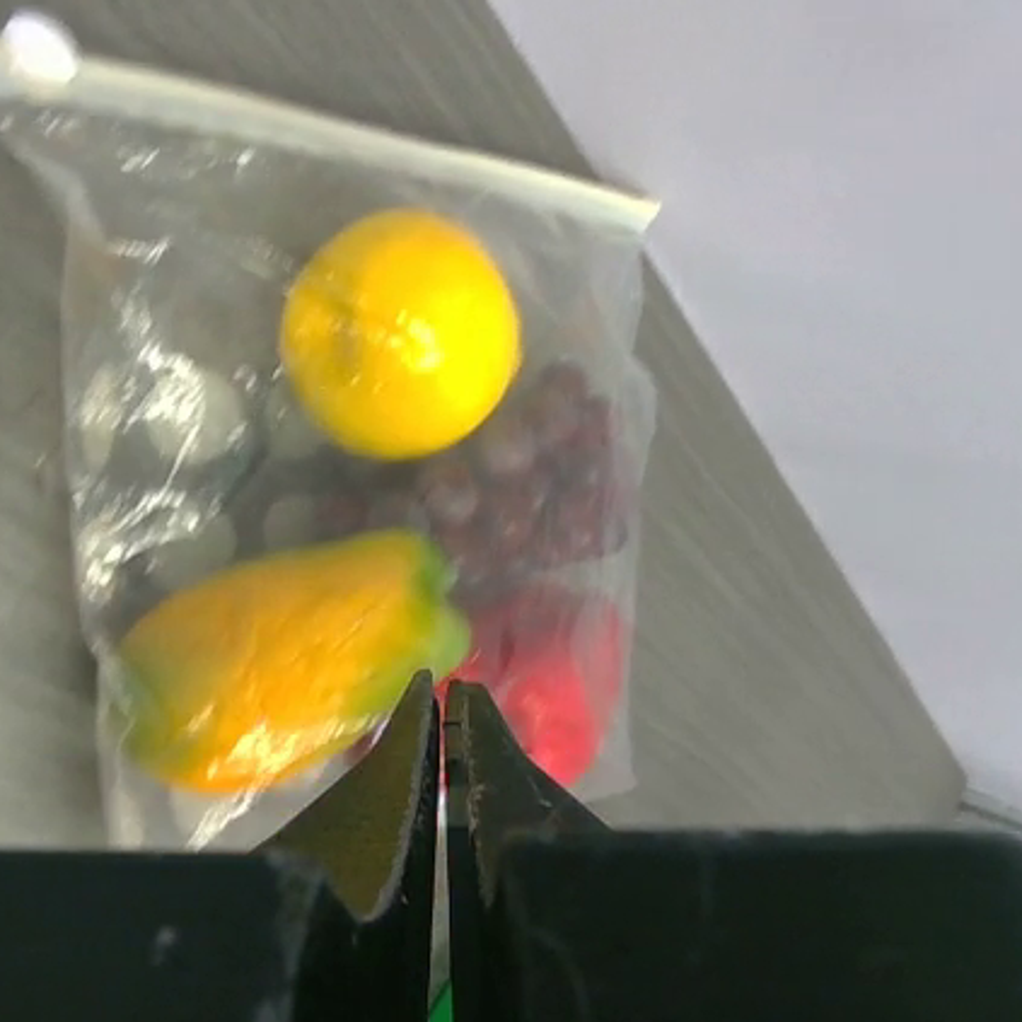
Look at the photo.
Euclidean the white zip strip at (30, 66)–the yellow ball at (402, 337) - 0.119 m
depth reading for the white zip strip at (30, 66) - 0.246 m
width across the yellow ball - 0.071 m
